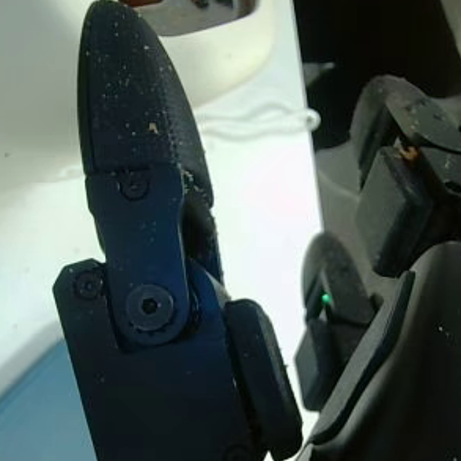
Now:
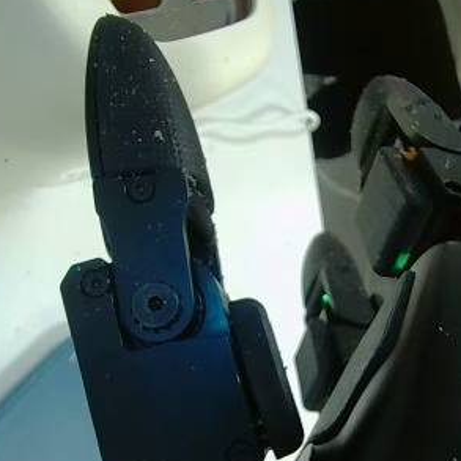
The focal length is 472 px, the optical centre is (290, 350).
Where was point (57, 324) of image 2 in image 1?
[53, 323]
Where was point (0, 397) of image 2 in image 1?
out of view
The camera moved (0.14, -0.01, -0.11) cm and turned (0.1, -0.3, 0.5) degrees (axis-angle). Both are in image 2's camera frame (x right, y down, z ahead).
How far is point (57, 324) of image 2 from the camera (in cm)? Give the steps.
In image 1: (53, 323)
Lens distortion: small
With the camera's turn undone = (53, 323) rotated by (-0.1, 0.3, -0.5) degrees = (56, 326)
Shift in y = 326 - 324 = 2 px, too small to triangulate
Estimated depth ~ 27.6 cm
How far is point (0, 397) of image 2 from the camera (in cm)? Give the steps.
In image 1: out of view, so can't triangulate
Estimated depth ~ 25.1 cm
